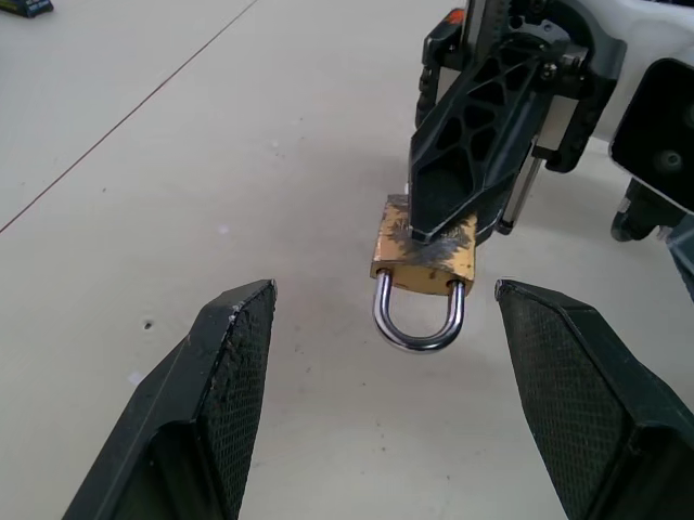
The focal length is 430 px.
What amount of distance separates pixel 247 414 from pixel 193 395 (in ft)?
0.058

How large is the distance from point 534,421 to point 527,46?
115 mm

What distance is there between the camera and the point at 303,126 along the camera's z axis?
1.014 ft

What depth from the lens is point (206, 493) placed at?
63 mm

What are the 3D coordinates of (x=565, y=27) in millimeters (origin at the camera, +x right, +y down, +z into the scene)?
(71, -76, 137)

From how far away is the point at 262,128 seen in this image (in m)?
0.299

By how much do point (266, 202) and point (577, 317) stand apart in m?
0.202

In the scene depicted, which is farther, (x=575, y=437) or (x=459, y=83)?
(x=459, y=83)

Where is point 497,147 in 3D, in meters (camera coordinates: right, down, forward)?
(0.039, -0.030, 0.112)

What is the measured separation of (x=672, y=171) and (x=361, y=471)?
15.1 centimetres

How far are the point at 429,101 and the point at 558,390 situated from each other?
118 millimetres

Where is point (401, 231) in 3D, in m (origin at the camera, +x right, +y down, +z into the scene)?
(0.014, -0.008, 0.110)

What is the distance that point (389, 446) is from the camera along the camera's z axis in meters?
0.173

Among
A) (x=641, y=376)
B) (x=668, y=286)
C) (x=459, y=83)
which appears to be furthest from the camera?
(x=668, y=286)

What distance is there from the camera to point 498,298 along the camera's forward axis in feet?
0.356

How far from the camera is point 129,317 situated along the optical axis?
7.41 inches

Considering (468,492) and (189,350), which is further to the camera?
(468,492)

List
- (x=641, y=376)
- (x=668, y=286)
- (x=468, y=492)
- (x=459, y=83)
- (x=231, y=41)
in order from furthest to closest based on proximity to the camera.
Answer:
(x=231, y=41), (x=668, y=286), (x=468, y=492), (x=459, y=83), (x=641, y=376)

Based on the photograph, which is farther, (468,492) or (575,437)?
(468,492)

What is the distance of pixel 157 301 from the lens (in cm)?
19.6

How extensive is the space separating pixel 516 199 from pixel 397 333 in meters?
0.094

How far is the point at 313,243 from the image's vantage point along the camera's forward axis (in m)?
0.236

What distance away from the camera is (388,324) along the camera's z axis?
98 millimetres
